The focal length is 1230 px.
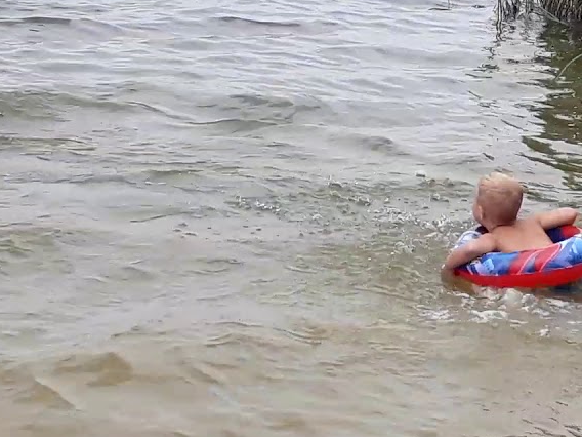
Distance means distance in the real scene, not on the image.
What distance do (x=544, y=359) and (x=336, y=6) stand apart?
9.53 metres

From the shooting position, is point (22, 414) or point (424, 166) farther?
point (424, 166)

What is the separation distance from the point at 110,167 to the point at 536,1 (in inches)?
272

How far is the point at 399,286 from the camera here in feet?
19.3

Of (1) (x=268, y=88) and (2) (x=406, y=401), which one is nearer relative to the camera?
(2) (x=406, y=401)

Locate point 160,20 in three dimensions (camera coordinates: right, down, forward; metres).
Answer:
(-1.36, -2.06, 12.74)

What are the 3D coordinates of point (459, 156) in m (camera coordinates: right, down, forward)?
(1.13, -0.42, 8.23)

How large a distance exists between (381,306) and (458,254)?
0.49 meters

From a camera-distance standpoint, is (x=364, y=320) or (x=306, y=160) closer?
(x=364, y=320)

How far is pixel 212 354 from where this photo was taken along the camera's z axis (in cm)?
501

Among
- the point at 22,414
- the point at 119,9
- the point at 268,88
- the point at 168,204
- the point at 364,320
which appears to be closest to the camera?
the point at 22,414

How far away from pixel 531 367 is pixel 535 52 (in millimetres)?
7261

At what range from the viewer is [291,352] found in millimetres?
5061

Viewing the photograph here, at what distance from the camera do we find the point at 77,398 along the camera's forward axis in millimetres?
4626

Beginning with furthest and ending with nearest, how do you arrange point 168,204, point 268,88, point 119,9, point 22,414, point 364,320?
point 119,9 → point 268,88 → point 168,204 → point 364,320 → point 22,414

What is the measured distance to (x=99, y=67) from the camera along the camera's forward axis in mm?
10465

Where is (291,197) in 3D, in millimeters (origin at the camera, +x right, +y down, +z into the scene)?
(3, -123, 7201)

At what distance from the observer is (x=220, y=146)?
27.2 ft

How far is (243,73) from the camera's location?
1045 centimetres

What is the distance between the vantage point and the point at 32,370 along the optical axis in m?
4.81

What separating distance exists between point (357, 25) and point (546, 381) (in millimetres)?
8575

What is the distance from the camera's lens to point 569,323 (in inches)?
214

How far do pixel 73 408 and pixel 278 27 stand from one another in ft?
28.2
